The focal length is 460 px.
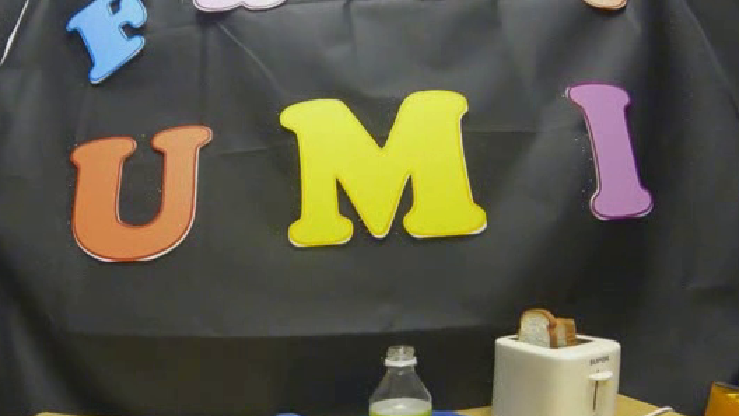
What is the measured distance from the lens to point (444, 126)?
75.5 cm

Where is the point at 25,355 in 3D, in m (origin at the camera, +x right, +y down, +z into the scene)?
(-0.668, 0.315, 0.642)

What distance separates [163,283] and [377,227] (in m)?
0.379

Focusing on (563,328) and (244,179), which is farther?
(244,179)

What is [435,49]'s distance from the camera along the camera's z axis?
2.637ft

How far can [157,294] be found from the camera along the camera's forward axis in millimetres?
685

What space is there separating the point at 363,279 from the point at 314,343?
13.9 centimetres

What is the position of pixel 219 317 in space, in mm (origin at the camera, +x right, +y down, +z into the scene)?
(-242, 201, 676)

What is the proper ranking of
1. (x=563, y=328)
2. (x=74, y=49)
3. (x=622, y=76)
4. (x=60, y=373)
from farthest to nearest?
(x=74, y=49) → (x=622, y=76) → (x=60, y=373) → (x=563, y=328)

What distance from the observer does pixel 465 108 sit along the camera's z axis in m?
0.763

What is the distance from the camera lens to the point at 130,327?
2.179 feet

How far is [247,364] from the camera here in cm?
65.9

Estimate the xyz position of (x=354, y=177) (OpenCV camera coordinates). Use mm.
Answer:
(-23, -58, 743)

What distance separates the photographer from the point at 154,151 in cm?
77.8

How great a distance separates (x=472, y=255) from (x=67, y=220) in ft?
2.439

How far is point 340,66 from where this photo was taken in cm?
80.1

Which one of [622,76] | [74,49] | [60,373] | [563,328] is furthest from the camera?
[74,49]

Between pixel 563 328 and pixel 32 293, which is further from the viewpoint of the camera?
pixel 32 293

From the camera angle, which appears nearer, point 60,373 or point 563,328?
point 563,328

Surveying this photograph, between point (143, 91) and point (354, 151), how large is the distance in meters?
0.466

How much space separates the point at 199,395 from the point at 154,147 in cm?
53.1

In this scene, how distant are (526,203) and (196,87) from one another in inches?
25.78

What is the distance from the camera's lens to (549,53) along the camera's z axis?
30.47 inches
